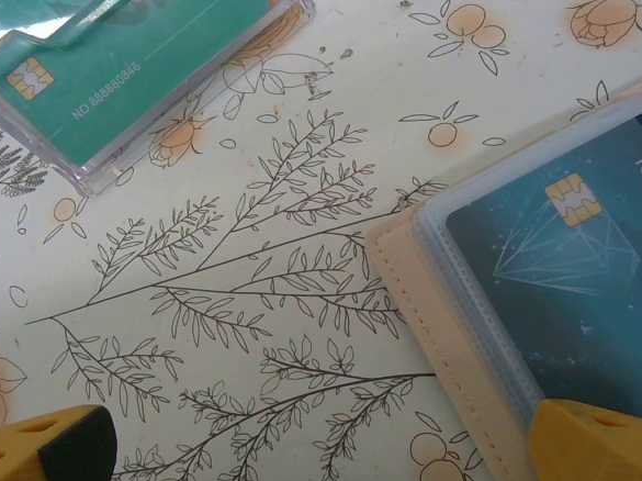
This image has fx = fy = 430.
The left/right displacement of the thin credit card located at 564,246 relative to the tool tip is 2 in to the right.
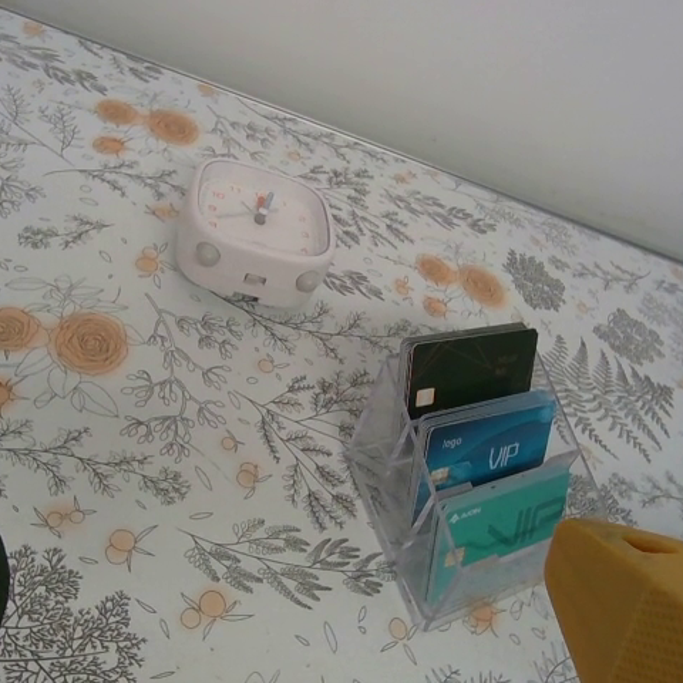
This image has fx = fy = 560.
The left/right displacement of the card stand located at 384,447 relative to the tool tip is 2 in to the right.
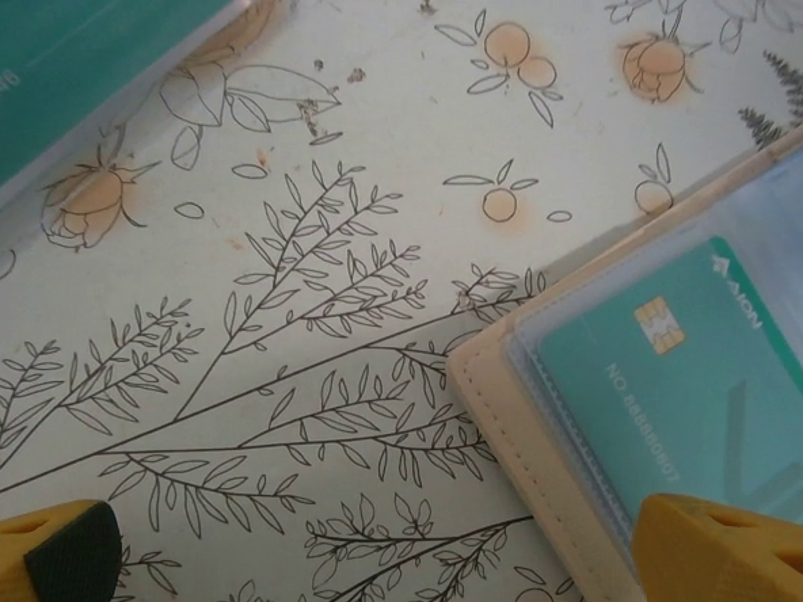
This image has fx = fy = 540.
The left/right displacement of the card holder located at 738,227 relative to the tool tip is 3 in to the right.
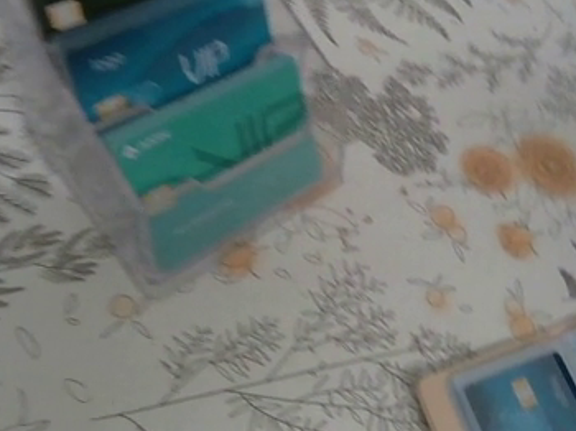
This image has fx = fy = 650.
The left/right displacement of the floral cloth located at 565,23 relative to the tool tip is 7 in to the right.
